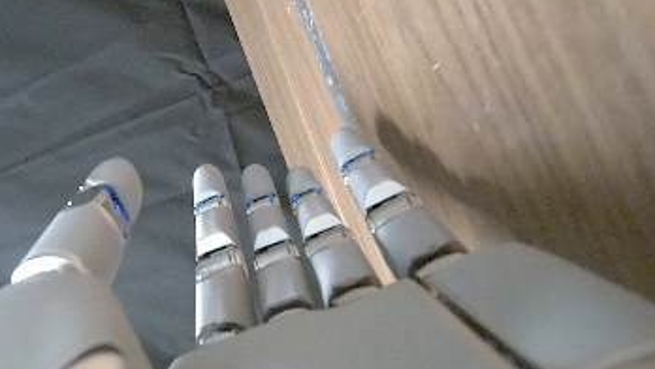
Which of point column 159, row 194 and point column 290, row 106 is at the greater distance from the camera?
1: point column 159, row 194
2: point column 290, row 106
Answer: 1
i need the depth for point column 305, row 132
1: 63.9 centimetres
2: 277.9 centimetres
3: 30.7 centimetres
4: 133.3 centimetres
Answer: 3
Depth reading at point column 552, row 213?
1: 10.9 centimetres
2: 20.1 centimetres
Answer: 1
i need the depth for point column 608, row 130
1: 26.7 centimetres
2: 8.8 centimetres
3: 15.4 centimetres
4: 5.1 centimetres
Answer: 2
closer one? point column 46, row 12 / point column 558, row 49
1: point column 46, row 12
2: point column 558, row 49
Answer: 2
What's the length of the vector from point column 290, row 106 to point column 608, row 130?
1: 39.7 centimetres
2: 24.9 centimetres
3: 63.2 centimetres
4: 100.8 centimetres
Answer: 2
